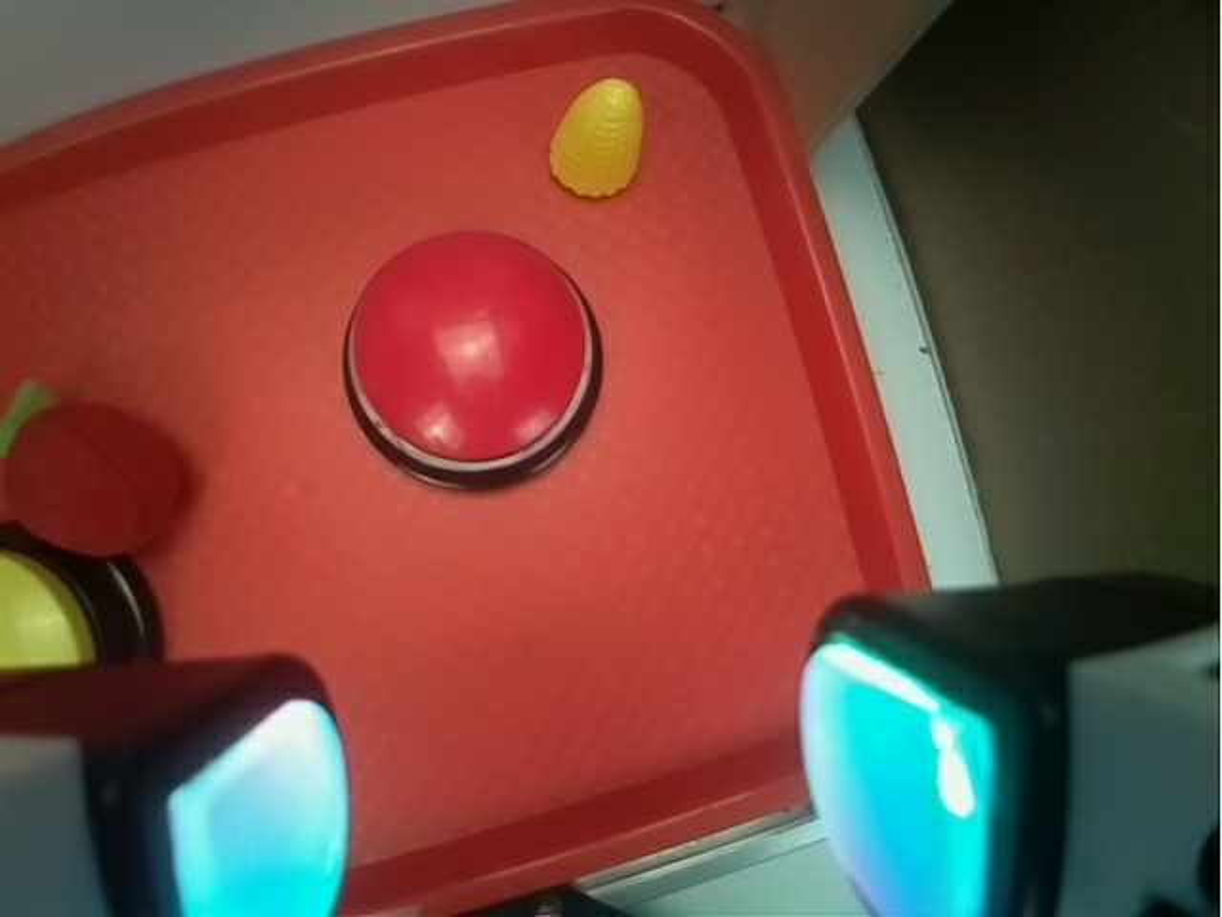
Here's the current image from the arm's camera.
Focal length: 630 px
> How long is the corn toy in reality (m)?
Roughly 0.041m.
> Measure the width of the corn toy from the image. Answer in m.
Roughly 0.028m.
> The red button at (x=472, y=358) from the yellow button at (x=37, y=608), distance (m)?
Roughly 0.149m.
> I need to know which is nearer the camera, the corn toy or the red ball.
The red ball.
